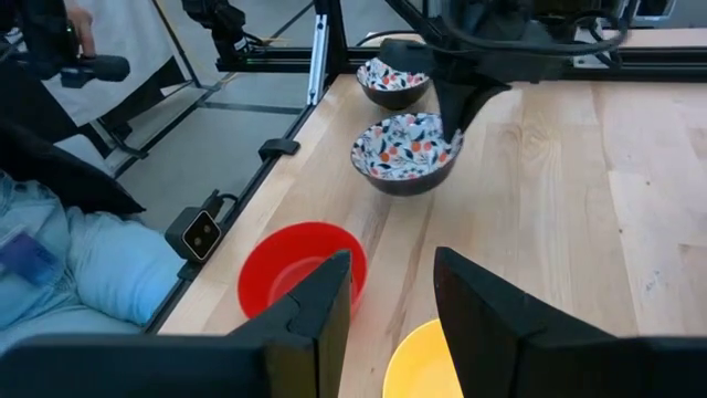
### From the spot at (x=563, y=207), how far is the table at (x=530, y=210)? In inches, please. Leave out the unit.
1.4

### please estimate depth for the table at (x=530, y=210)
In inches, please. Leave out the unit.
15.5

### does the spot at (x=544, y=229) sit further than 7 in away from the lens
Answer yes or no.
yes

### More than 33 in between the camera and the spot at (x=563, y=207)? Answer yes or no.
no

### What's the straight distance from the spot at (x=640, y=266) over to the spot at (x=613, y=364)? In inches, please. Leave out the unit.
14.8

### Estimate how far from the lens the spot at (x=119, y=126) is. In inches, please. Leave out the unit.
86.7

